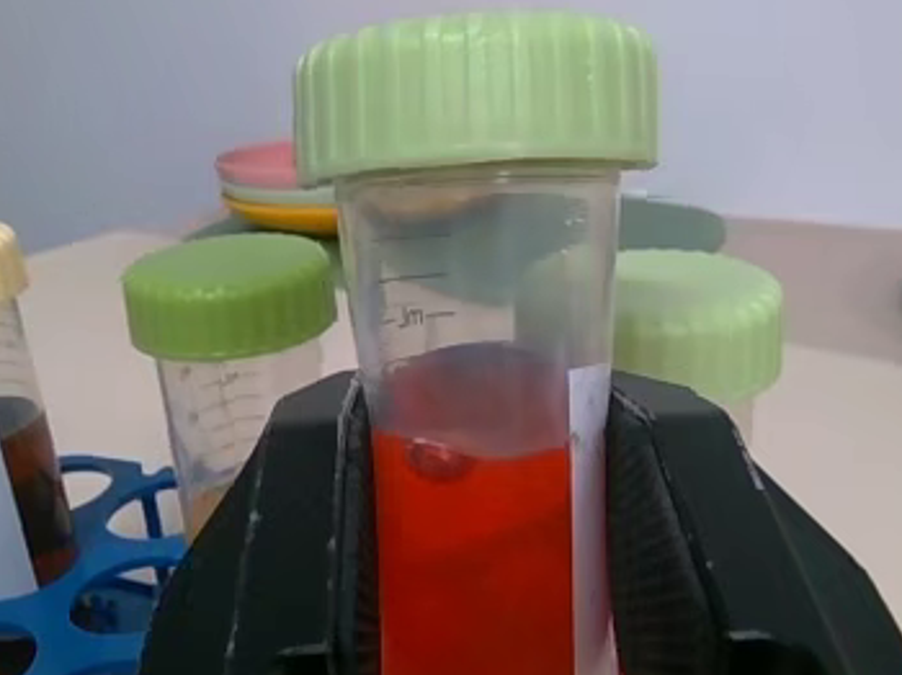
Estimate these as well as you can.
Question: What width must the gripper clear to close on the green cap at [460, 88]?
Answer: 11mm

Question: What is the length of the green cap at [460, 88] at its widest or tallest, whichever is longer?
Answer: 29mm

